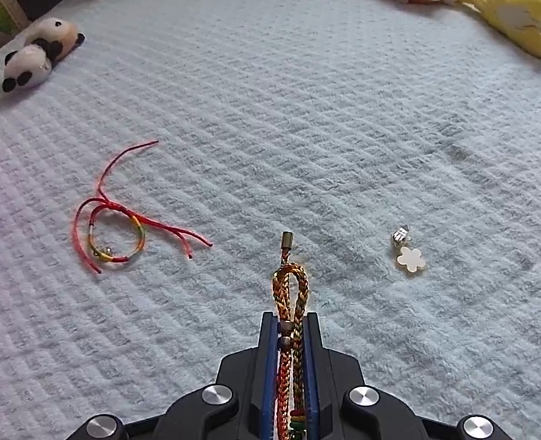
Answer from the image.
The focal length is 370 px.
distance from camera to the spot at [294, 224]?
25.1 cm

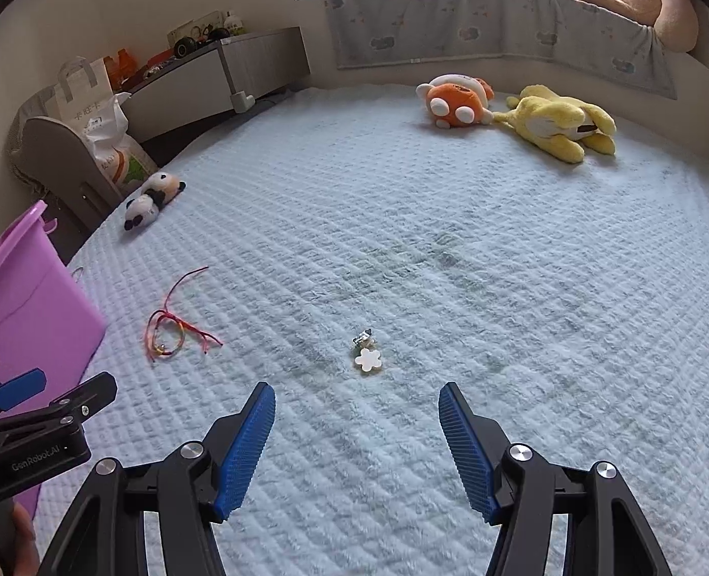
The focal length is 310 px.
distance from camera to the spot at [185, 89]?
63.5 cm

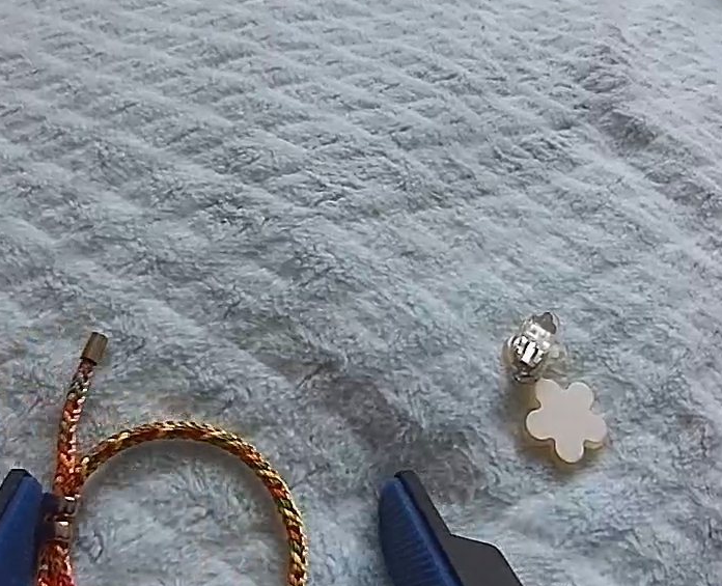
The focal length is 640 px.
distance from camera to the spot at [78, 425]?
11.1 cm

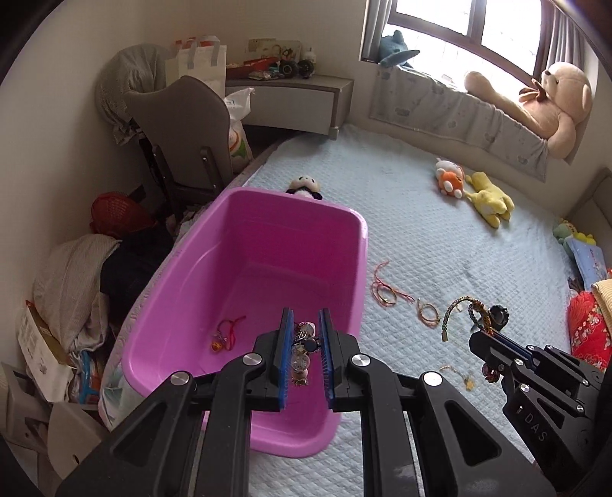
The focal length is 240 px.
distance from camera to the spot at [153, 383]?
20.4 cm

